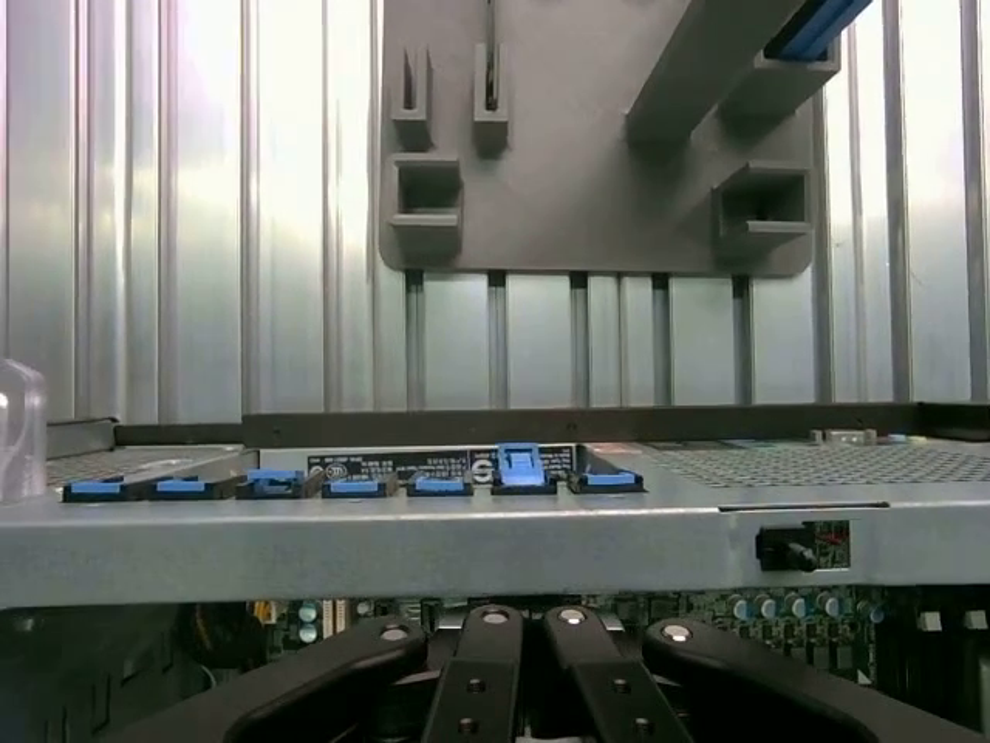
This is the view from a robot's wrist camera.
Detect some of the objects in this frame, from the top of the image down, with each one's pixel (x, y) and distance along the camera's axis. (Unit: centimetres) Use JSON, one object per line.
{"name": "blue tool", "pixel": [809, 34], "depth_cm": 24.1}
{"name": "gray plastic tool holder", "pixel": [518, 135], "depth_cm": 29.2}
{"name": "black blue drive latch", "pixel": [520, 469], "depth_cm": 15.5}
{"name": "black blue drive latch", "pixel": [616, 480], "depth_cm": 14.5}
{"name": "black blue drive latch", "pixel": [259, 483], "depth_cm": 14.8}
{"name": "black blue drive latch", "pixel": [421, 486], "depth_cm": 14.5}
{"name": "black blue drive latch", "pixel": [376, 488], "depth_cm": 14.4}
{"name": "black blue drive latch", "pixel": [186, 488], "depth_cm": 14.3}
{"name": "black plastic connector", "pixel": [791, 548], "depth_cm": 12.0}
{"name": "green circuit board", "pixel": [829, 629], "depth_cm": 27.1}

